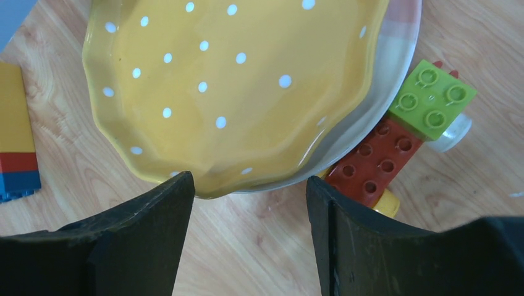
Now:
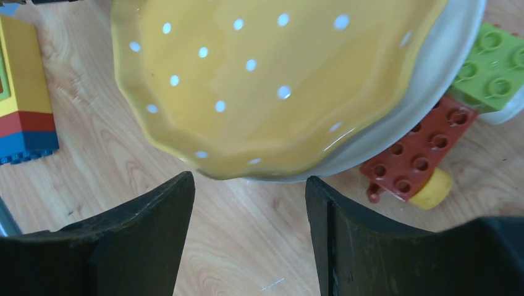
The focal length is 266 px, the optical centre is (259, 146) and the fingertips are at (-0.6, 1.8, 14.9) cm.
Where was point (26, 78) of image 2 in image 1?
[8, 119]
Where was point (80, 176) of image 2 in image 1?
[62, 215]
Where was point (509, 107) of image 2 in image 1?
[449, 137]
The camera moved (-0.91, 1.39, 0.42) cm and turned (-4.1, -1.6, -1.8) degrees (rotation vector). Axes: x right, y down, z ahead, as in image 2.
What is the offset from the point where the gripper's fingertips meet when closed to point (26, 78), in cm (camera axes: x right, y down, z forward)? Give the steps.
In image 1: (8, 119)
Lens distortion: small
Corrected for the turn = (8, 119) rotated by (4.1, 1.6, 1.8) degrees = (20, 93)
Shift in y = 93 − 78 = 15 px
Pixels from centre = 93 − 146 = -53 px
Depth = (focal length × move down − pixels from centre × move ahead) / shift = (266 × 1.39 − (-53) × 0.42) / 15 = (369.74 − (-22.26)) / 15 = 392 / 15 = 26.1 cm
Right of the camera ≈ -23.2 cm
Down from the camera ≈ -6.8 cm
From the fingertips = (right, down, depth) − fingertips = (-23.2, -6.8, 26.1) − (-0.6, 1.8, 14.9) = (-22.6, -8.6, 11.2) cm
Between the fingers? no
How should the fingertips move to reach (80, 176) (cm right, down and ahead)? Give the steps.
In image 1: (62, 215)
Lens distortion: small, but there's too little parallax to triangulate reliably
Depth by eye ≈ 26.9 cm
Right of the camera ≈ -18.3 cm
Down from the camera ≈ 3.0 cm
From the fingertips = (right, down, depth) − fingertips = (-18.3, 3.0, 26.9) − (-0.6, 1.8, 14.9) = (-17.7, 1.2, 12.0) cm
Between the fingers? no
